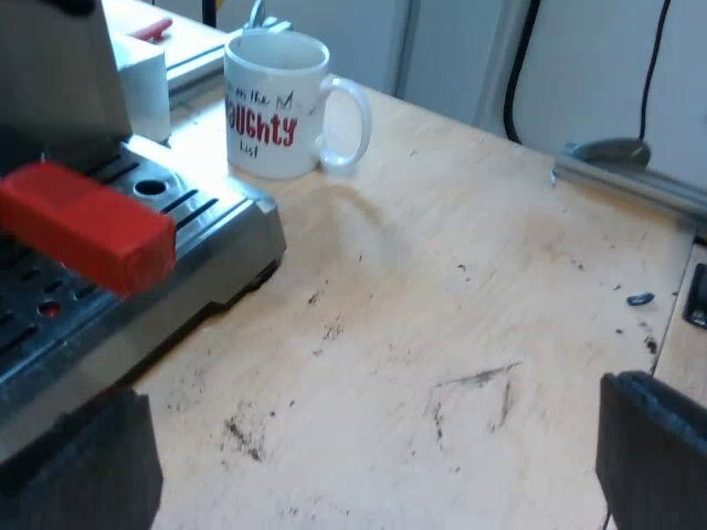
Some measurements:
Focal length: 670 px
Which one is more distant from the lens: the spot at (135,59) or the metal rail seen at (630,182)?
The metal rail seen at (630,182)

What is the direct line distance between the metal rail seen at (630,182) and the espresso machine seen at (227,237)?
0.381 meters

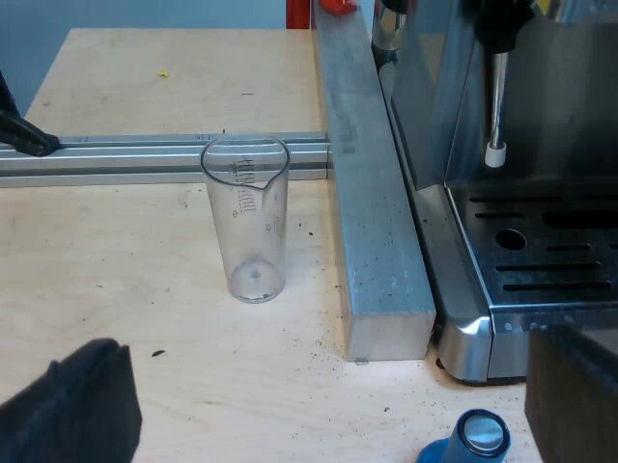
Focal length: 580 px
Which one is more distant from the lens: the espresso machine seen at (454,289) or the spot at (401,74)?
The spot at (401,74)

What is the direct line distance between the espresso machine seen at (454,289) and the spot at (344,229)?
0.083 meters

